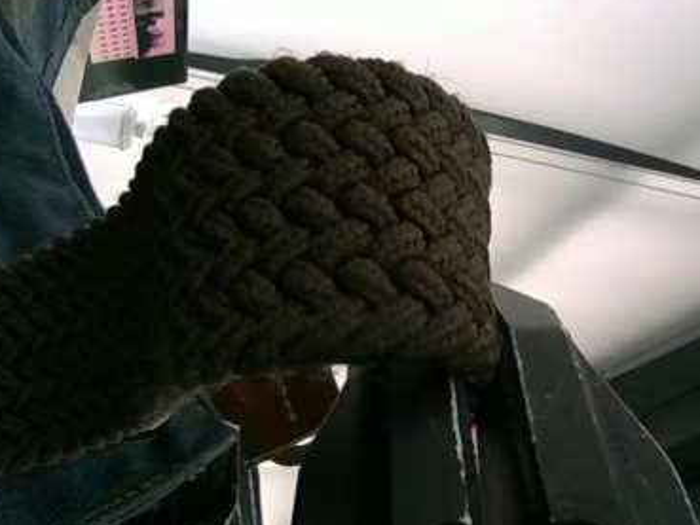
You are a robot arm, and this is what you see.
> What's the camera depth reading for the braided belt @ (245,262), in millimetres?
71 mm
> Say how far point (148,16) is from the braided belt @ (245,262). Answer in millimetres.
991 mm
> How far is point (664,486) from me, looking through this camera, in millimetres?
65 mm
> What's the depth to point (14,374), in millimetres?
85 mm
